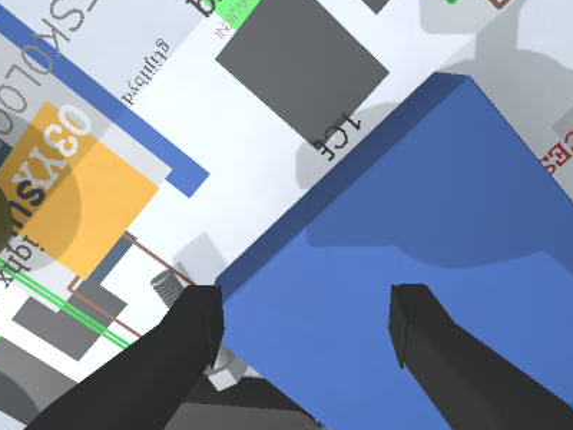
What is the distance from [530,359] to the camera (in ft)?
0.585

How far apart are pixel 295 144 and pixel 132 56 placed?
0.251 ft

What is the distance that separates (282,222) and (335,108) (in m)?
0.055

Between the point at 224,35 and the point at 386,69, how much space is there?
0.068 metres

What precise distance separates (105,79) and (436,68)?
5.48 inches

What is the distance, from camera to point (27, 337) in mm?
231

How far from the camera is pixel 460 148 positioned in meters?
0.149

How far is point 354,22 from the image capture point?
6.88 inches

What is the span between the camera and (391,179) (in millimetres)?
154

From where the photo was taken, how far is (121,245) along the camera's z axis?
21.2 centimetres

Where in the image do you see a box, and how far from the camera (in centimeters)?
(453, 237), 16.1 centimeters

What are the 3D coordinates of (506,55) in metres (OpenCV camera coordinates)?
(0.092, -0.067, 0.177)

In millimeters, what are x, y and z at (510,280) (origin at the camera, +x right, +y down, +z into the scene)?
(87, 25, 166)

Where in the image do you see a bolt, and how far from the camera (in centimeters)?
(225, 360), 21.7 centimeters

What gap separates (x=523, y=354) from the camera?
17.8 cm

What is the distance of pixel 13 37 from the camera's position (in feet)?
0.593
